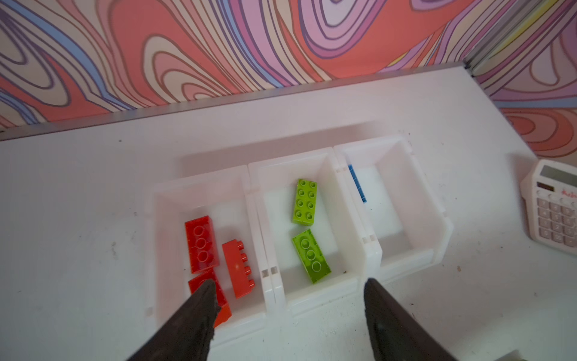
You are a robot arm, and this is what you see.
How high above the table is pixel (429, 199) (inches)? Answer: 2.8
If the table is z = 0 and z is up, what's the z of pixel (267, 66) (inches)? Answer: 1.3
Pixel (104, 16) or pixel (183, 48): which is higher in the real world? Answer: pixel (104, 16)
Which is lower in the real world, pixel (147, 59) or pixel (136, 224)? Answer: pixel (136, 224)
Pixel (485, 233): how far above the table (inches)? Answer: 0.0
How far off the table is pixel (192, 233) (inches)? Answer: 1.0
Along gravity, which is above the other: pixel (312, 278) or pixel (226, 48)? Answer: pixel (226, 48)
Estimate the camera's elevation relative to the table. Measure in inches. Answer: 12.5
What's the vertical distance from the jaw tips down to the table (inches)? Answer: 8.3
